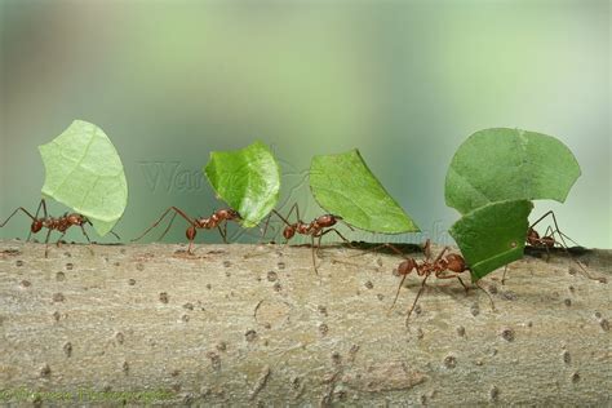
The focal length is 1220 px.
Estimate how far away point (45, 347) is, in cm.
13.4
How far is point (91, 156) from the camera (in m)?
0.15
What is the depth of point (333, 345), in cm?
13.6
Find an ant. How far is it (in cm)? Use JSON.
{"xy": [429, 270], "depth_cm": 14.3}
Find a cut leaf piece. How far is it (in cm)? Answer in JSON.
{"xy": [509, 169], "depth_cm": 14.5}
